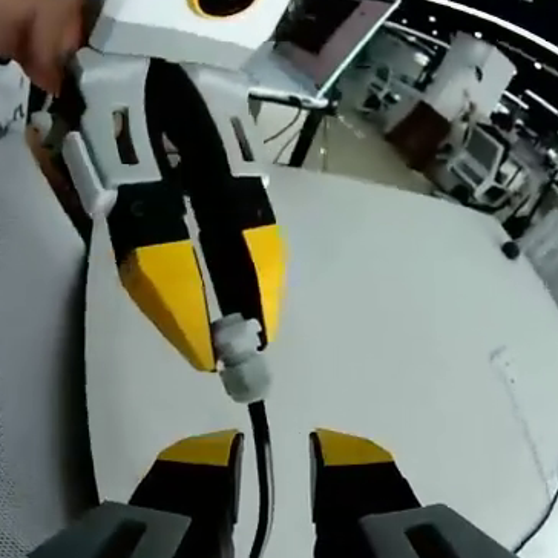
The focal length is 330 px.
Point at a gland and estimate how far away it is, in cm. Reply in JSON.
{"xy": [239, 359], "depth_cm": 11.6}
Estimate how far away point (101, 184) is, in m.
0.10
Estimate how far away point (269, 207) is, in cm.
13.5
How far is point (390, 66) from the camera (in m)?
3.70
